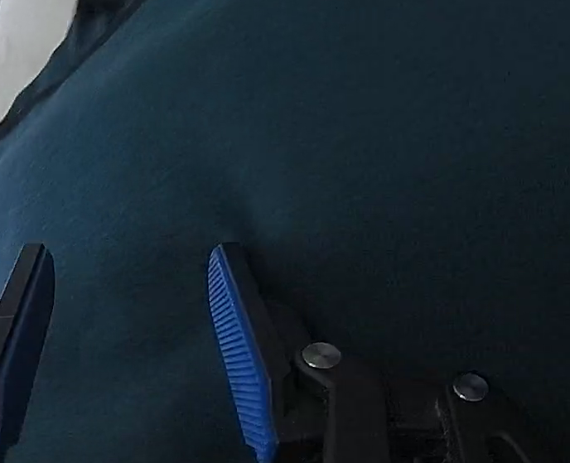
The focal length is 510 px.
* **pixel (x=446, y=106) distance from lens:** 10 cm.
* **Distance (pixel (x=362, y=42), pixel (x=432, y=85)):** 2 cm.
* **pixel (x=300, y=153) depth from viewpoint:** 12 cm.
* **further back: pixel (x=283, y=301) or pixel (x=238, y=15):** Pixel (x=238, y=15).
* **pixel (x=432, y=85) depth value:** 10 cm.
